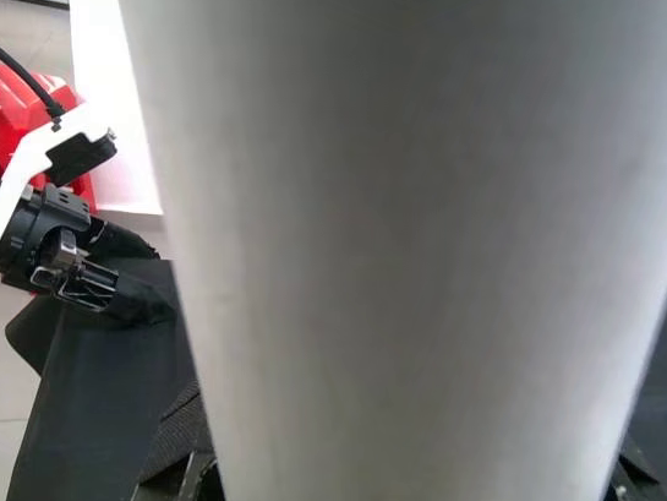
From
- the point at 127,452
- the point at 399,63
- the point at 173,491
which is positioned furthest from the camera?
the point at 127,452

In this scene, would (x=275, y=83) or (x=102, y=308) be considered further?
(x=102, y=308)

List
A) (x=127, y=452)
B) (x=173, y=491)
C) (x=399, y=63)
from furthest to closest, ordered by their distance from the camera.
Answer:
1. (x=127, y=452)
2. (x=173, y=491)
3. (x=399, y=63)

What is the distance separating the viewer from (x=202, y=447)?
0.067m

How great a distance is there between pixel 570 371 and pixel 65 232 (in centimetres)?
31.5

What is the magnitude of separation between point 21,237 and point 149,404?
12.8cm

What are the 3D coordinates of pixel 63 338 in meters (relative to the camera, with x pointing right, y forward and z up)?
(-0.160, 0.287, -0.052)

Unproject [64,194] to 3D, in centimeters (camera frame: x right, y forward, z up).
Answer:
(-17.5, 31.6, 3.6)

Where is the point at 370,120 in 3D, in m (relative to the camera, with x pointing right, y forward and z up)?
(0.003, 0.042, 0.011)

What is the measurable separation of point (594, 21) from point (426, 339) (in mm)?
30

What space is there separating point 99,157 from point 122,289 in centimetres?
8.5

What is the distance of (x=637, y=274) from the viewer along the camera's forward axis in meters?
0.048

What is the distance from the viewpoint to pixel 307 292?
48mm

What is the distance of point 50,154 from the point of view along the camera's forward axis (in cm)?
29.5

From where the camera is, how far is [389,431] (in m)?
0.053

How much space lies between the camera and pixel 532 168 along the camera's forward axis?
0.042 metres

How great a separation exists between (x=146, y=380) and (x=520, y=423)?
263mm

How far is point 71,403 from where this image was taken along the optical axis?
0.255m

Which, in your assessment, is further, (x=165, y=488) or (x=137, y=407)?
(x=137, y=407)

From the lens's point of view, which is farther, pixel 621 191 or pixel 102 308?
pixel 102 308

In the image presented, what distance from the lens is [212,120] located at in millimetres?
46

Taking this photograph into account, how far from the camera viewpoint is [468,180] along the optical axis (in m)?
0.042

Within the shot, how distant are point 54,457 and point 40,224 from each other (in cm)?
13.7
